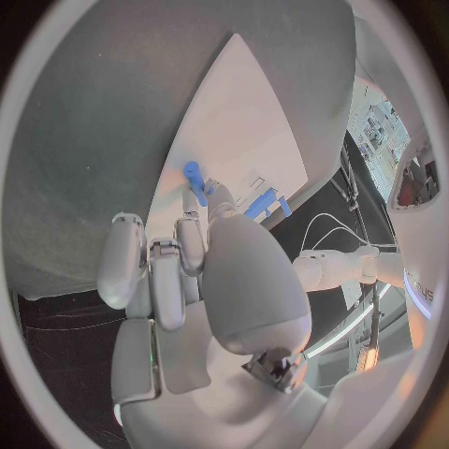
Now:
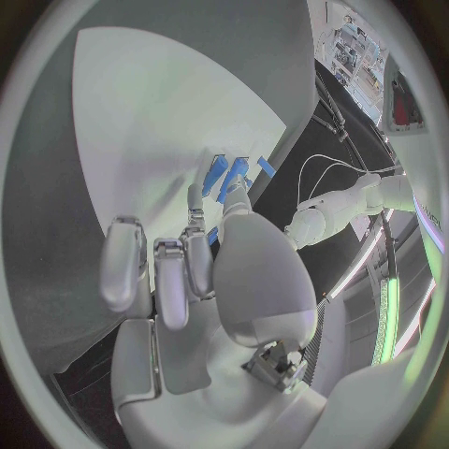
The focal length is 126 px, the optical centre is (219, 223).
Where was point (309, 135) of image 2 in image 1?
[324, 194]
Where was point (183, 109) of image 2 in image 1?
[255, 134]
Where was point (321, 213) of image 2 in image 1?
[320, 265]
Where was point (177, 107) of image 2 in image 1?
[253, 130]
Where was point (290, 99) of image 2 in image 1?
[318, 158]
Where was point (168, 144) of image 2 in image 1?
[236, 151]
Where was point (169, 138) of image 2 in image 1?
[239, 148]
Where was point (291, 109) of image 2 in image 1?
[316, 166]
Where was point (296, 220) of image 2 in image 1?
[297, 263]
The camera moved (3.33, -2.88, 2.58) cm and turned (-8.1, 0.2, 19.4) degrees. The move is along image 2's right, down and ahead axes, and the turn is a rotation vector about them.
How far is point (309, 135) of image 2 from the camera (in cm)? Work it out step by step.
Match in image 1: (324, 194)
Lens distortion: too large to triangulate
Depth by eye ~ 51.3 cm
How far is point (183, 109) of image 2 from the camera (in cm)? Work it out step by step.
Match in image 1: (255, 134)
Lens distortion: too large to triangulate
Depth by eye ~ 7.6 cm
